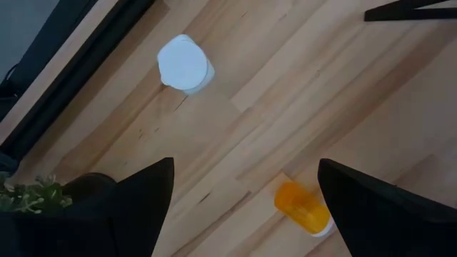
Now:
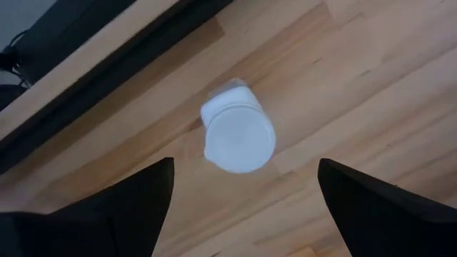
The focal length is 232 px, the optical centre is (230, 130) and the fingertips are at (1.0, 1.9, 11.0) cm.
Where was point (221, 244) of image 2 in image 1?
[210, 184]
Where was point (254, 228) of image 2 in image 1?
[233, 164]
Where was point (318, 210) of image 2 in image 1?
[280, 138]
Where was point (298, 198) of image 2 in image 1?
[261, 129]
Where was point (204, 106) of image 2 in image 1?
[159, 55]
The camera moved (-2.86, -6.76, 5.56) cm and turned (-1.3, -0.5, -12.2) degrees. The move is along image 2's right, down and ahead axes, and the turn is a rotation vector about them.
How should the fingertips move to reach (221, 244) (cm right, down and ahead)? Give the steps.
In image 1: (210, 184)
Lens distortion: small
Without the rotation = (210, 184) rotated by (1.3, 0.5, 12.2) degrees = (202, 173)
Shift in y = 173 - 244 = -71 px
Pixels from centre = 173 - 130 = 43 px
Depth = (focal length * move down - pixels from centre * move ahead) / shift = (232 * (-6.76) - 43 * 5.56) / (-71) = (-1568.32 - 239.08) / (-71) = -1807.4 / (-71) = 25.5 cm
Right of the camera = (x - centre x) * depth / focal length = (221 - 230) * 25.5 / 232 = -1.0 cm
Down from the camera = (y - centre y) * depth / focal length = (244 - 130) * 25.5 / 232 = 12.5 cm
Offset = (right, down, depth) - fingertips = (-1.0, 12.5, 25.5) - (1.0, 1.9, 11.0) = (-2.0, 10.6, 14.5) cm
Would closing now pinch that exact spot? no
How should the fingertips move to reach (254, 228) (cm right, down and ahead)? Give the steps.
In image 1: (233, 164)
Lens distortion: small
Without the rotation = (233, 164) rotated by (1.3, 0.5, 12.2) degrees = (228, 159)
Shift in y = 159 - 228 = -69 px
Pixels from centre = 159 - 130 = 29 px
Depth = (focal length * move down - pixels from centre * move ahead) / shift = (232 * (-6.76) - 29 * 5.56) / (-69) = (-1568.32 - 161.24) / (-69) = -1729.56 / (-69) = 25.1 cm
Right of the camera = (x - centre x) * depth / focal length = (254 - 230) * 25.1 / 232 = 2.6 cm
Down from the camera = (y - centre y) * depth / focal length = (228 - 130) * 25.1 / 232 = 10.6 cm
Offset = (right, down, depth) - fingertips = (2.6, 10.6, 25.1) - (1.0, 1.9, 11.0) = (1.6, 8.7, 14.1) cm
Would closing now pinch that exact spot? no
